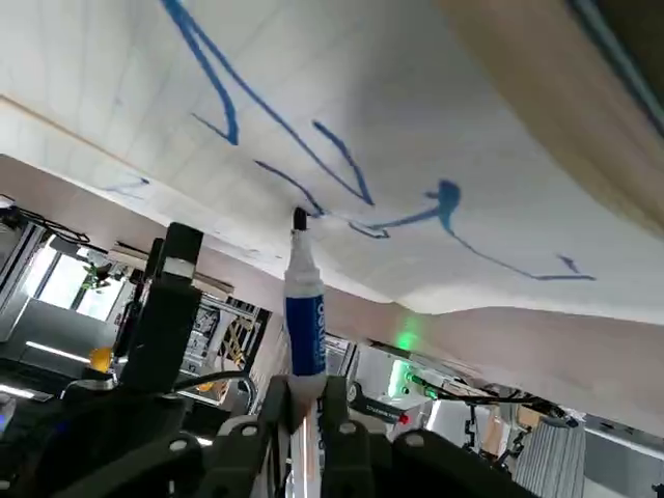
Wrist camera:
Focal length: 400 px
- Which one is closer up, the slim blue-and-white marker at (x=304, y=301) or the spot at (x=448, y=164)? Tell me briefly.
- The nearer one is the spot at (x=448, y=164).
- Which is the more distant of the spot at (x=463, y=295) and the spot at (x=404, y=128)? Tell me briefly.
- I think the spot at (x=463, y=295).
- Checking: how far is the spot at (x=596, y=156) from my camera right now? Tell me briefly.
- 6cm.
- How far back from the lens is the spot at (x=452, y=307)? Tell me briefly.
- The depth is 18cm.
